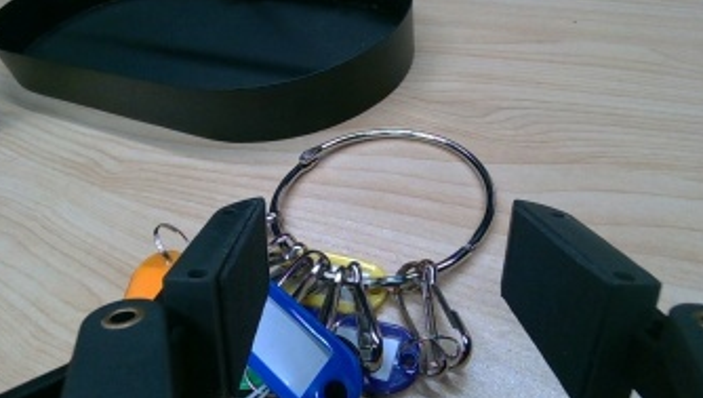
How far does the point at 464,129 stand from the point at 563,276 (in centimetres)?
13.8

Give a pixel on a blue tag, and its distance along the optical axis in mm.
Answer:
(310, 365), 114 mm

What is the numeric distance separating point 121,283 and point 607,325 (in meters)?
0.163

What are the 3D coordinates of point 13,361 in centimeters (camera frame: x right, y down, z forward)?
(-11.6, 5.5, 15.3)

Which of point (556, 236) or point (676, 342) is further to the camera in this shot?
point (556, 236)

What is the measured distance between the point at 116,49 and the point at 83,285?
204mm

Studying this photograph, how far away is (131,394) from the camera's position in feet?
0.169

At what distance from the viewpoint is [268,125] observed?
0.703 ft

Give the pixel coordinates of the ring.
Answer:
(382, 133)

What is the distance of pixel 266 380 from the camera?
0.378ft

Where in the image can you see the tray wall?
[251,123]

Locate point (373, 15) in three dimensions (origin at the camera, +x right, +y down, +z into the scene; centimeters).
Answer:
(1.4, -11.7, 29.6)

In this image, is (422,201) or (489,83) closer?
(422,201)

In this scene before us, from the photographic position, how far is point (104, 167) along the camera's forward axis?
0.223m

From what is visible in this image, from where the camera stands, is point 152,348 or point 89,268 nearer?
point 152,348

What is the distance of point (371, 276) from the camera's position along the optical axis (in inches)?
5.94

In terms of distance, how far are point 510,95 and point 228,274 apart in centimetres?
19.0

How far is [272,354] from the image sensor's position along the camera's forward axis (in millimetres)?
117

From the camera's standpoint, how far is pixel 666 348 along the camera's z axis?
0.064m

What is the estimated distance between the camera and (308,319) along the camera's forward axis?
4.69 inches
